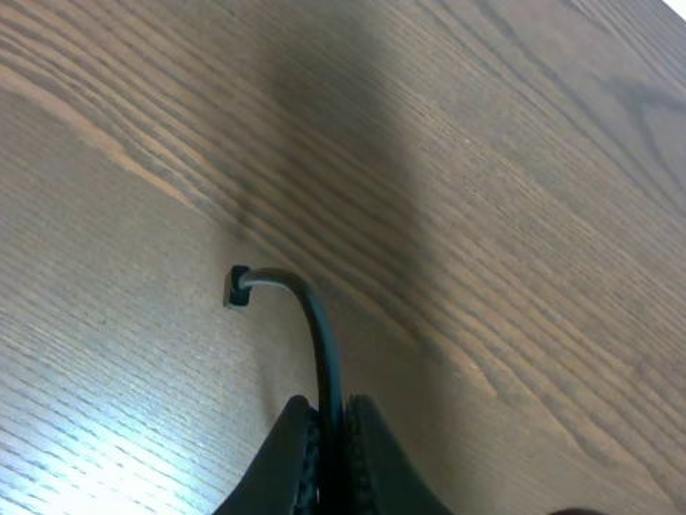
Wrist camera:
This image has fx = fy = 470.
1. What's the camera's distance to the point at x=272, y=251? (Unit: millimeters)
The point at x=272, y=251 sits about 261 mm away.
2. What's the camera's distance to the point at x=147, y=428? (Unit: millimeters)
The point at x=147, y=428 sits about 231 mm away.
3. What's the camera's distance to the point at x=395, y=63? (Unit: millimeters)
The point at x=395, y=63 sits about 300 mm away.
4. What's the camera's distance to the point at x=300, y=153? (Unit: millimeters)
The point at x=300, y=153 sits about 273 mm away.
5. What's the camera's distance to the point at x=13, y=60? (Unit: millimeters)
The point at x=13, y=60 sits about 231 mm away.
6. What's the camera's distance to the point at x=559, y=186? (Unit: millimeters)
The point at x=559, y=186 sits about 328 mm away.
